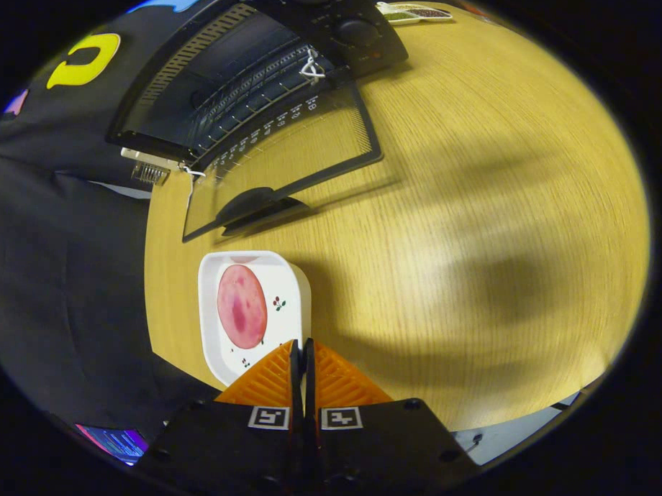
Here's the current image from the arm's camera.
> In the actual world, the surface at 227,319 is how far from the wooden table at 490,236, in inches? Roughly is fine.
9 inches
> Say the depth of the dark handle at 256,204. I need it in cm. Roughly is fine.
18 centimeters
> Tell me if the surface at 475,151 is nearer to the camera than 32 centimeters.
Yes
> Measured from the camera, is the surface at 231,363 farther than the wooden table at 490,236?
Yes
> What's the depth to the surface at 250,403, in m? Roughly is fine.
0.07 meters
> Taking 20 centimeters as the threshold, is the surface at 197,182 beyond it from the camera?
Yes
